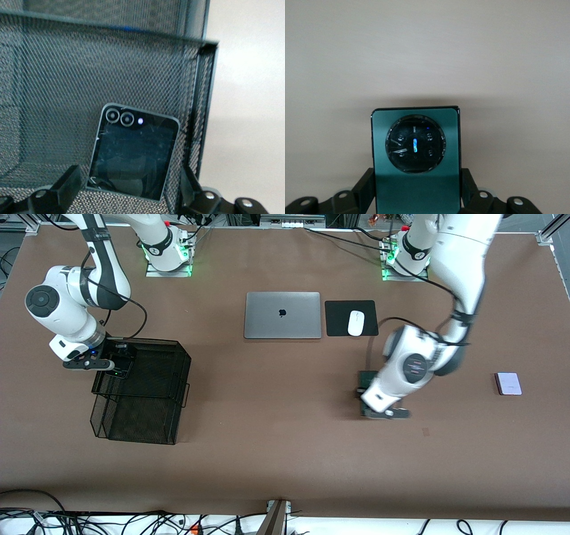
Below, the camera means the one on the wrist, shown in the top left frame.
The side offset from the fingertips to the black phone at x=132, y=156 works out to 0.001 meters to the right.
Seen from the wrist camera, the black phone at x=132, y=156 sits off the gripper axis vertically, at 0.016 meters up.
